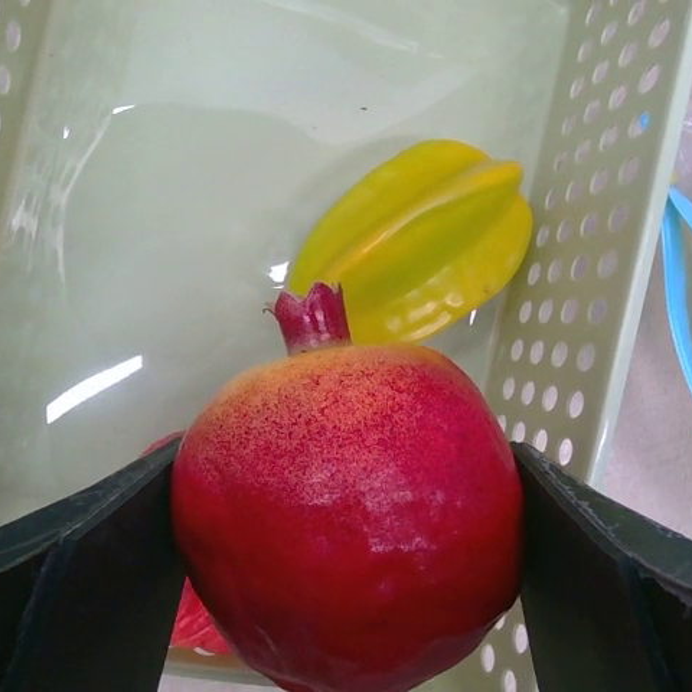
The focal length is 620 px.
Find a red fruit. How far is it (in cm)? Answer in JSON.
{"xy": [348, 483], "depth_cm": 9.8}
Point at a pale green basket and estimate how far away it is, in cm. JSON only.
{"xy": [81, 162], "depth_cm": 22.3}
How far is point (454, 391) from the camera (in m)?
0.12
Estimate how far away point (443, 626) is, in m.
0.10
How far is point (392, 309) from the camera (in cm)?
20.7
